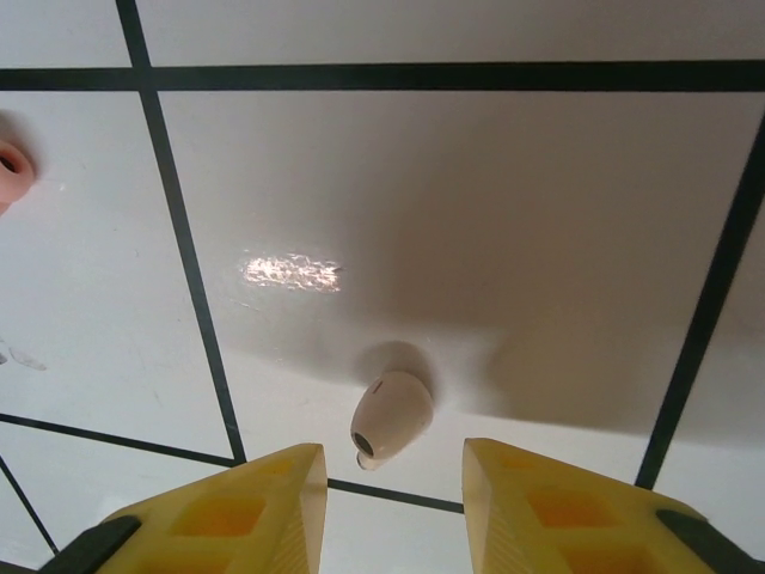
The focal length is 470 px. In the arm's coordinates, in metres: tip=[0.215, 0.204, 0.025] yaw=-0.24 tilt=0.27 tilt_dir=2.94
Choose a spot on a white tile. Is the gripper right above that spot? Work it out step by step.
White tile: pixel (502, 215)
Where the gripper would land: (393, 462)
Gap right in the image ≈ 0.016 m
Gap up in the image ≈ 0.048 m
Image right, in the arm's axes = (cos(yaw), sin(yaw)) = (cos(-0.24), sin(-0.24)) = (0.971, -0.238)
Image up, in the arm's axes = (-sin(yaw), cos(yaw)) = (0.238, 0.971)
Move = gap right × image right + gap up × image up = 0.016 × (0.971, -0.238) + 0.048 × (0.238, 0.971) = (0.027, 0.043) m
Goal = tip + move = (0.215, 0.204) + (0.027, 0.043) = (0.242, 0.247) m
Length of the move = √(0.027² + 0.043²) = 0.051 m
Lined up (within 0.02 m)? 0.051 ≥ 0.02, so no
